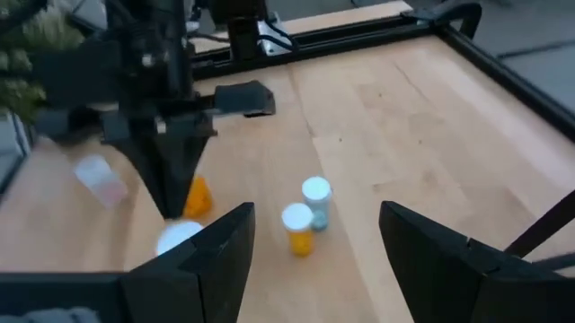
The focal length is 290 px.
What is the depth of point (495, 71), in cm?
44.1
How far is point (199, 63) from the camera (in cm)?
53.1
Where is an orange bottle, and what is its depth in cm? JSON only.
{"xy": [298, 228], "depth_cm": 24.4}
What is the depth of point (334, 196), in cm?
33.2
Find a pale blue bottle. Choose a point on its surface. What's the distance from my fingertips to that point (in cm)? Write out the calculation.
Where the fingertips would meet: at (317, 212), depth ≈ 10.9 cm
Pale blue bottle: at (316, 202), depth ≈ 26.3 cm
Ahead = object depth - fingertip depth = 26.3 - 10.9 = 15.4 cm
Right of the fingertips ≈ 1.5 cm
Down from the fingertips ≈ 1.7 cm
Straight-line distance = √(ahead² + right² + down²) = √(15.4² + 1.5² + 1.7²) = 15.6 cm
